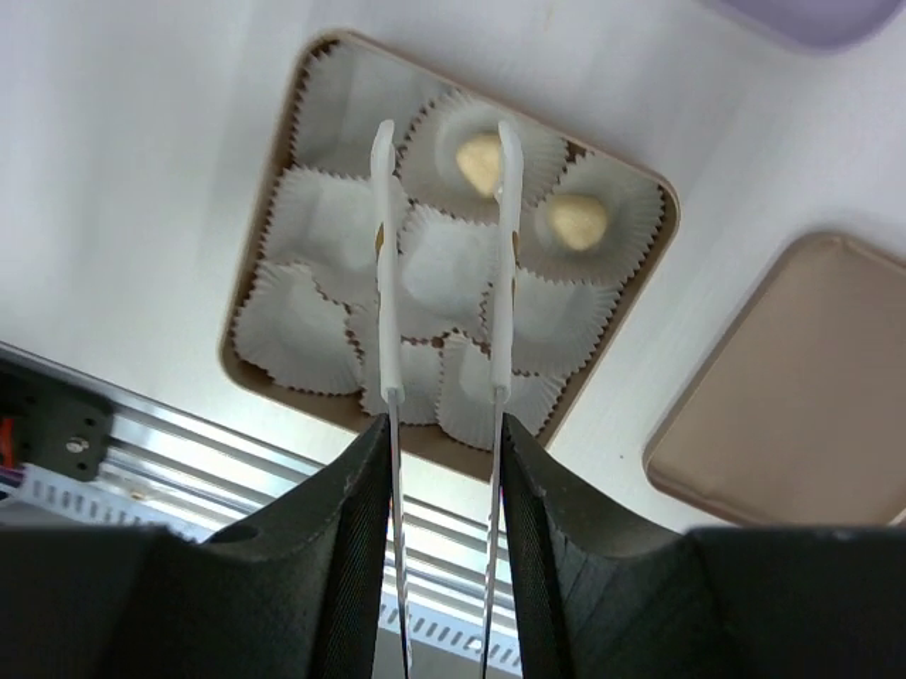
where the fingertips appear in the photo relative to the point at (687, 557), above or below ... Above
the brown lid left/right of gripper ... Right
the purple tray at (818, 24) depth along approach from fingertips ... 0.200 m
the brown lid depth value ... 0.351 m
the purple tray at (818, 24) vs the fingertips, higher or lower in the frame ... Higher
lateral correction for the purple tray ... Right by 0.178 m
